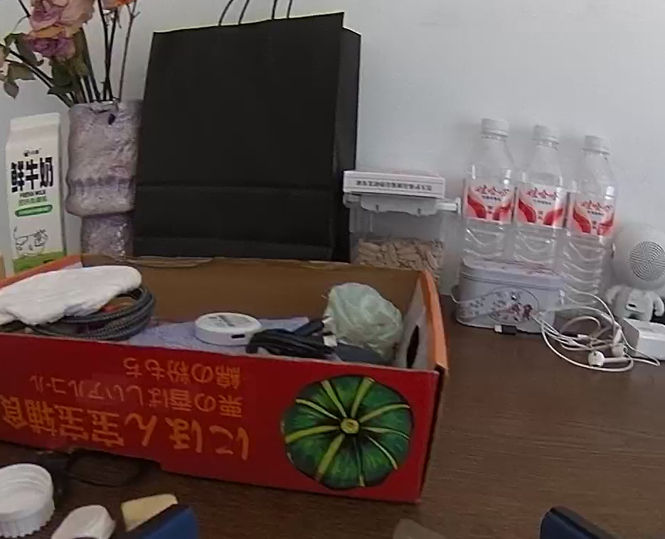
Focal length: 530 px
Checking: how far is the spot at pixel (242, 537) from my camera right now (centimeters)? 20.7 cm.
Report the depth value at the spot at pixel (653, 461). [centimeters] 27.6 cm.
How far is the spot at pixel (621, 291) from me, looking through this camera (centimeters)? 57.9 cm.
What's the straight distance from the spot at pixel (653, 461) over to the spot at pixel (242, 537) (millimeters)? 256 mm.
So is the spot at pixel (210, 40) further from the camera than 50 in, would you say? No.
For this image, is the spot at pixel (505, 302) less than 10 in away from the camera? No.
